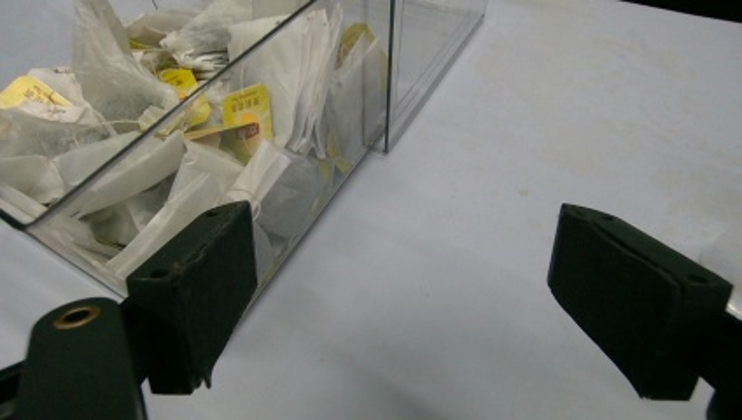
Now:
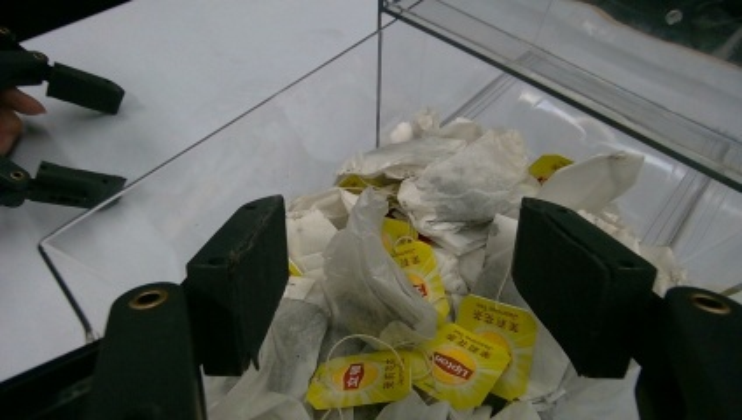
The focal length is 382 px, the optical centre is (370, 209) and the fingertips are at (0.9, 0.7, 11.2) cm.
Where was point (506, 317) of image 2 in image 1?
[250, 96]
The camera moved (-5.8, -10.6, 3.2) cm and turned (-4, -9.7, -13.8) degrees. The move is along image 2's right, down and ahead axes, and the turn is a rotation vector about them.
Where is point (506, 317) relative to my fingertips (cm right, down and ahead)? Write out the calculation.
In image 1: (250, 96)
Lens distortion: small
With the camera's turn undone = (250, 96) rotated by (4, 9.7, 13.8) degrees = (348, 53)
Shift in y = 53 - 317 = -264 px
Pixels from centre = 53 - 209 = -156 px
Depth = (focal length * move down - pixels from centre * move ahead) / shift = (382 * (-10.6) - (-156) * 3.2) / (-264) = (-4049.2 - (-499.2)) / (-264) = -3550 / (-264) = 13.4 cm
Right of the camera = (x - centre x) * depth / focal length = (506 - 370) * 13.4 / 382 = 4.8 cm
Down from the camera = (y - centre y) * depth / focal length = (317 - 209) * 13.4 / 382 = 3.8 cm
Offset = (right, down, depth) - fingertips = (4.8, 3.8, 13.4) - (0.9, 0.7, 11.2) = (3.9, 3.1, 2.2) cm
Between the fingers? no
